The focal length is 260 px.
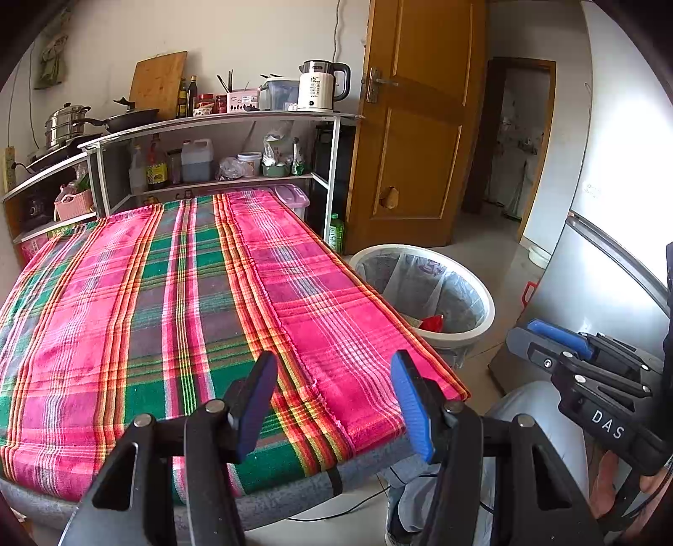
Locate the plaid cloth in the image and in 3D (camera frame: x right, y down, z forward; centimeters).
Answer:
(176, 303), at (-15.7, 1.4, 22.7)

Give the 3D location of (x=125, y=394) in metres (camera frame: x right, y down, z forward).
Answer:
(-0.158, 0.080, 0.137)

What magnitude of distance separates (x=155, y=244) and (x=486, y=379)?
1.01 meters

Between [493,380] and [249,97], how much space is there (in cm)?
148.5

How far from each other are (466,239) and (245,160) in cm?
168.6

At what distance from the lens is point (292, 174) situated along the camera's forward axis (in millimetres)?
1227

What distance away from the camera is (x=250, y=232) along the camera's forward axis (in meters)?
0.36

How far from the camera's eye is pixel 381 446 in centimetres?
14.2

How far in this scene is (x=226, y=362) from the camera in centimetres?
18.1

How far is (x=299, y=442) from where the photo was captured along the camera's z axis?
5.21 inches

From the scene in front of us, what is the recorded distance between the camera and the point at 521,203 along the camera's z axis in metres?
2.75

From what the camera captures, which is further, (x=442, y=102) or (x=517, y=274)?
(x=517, y=274)

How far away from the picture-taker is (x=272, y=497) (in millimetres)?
109

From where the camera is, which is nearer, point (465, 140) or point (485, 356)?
point (485, 356)

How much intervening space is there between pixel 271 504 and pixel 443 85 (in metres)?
1.57

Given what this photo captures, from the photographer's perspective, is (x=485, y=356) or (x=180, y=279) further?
(x=485, y=356)

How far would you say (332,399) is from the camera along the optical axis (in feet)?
0.54

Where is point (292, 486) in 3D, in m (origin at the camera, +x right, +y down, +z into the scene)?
(-0.023, 0.113, 0.115)
